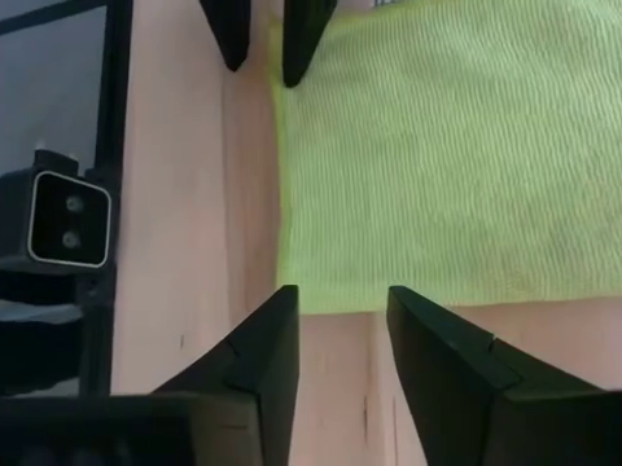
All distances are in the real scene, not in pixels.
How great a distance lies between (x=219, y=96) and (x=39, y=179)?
0.322 feet

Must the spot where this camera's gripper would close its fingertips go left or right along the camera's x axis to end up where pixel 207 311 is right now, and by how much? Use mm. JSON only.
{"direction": "left", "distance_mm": 63}

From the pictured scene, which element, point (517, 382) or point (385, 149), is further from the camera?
point (385, 149)

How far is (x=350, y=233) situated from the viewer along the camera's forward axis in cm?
19.8

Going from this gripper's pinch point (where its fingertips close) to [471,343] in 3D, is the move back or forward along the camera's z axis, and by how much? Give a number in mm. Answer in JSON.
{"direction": "back", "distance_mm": 36}

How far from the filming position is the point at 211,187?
22.3 centimetres

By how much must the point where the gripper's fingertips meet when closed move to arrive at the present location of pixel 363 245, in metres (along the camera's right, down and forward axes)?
(0.013, -0.013, 0.086)

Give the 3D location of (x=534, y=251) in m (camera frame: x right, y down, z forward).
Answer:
(0.093, 0.008, 0.174)

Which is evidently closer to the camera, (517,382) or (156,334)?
(517,382)

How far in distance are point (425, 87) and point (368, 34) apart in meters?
0.04

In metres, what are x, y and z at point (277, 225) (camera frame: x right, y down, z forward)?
(-0.016, -0.004, 0.209)

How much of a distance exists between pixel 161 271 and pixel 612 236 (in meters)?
0.21

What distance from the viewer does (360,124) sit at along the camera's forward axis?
0.675 ft

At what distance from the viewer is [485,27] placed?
0.20 meters

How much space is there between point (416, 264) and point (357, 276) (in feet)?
0.09

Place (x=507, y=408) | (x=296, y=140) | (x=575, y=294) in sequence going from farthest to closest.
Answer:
(x=296, y=140)
(x=575, y=294)
(x=507, y=408)

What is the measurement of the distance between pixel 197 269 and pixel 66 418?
7.37 inches

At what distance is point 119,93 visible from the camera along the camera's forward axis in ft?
0.83

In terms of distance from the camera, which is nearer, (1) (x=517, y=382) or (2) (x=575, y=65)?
(1) (x=517, y=382)

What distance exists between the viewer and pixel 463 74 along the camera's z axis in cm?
19.6

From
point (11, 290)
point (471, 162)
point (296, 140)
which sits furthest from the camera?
point (11, 290)

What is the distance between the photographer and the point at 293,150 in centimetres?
21.4

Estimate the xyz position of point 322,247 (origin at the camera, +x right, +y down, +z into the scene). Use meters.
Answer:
(0.005, 0.007, 0.201)

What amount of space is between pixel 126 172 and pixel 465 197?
183mm

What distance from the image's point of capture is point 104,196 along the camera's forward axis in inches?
8.68

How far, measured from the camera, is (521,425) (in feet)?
0.17

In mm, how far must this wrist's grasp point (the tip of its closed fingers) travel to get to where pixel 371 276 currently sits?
84
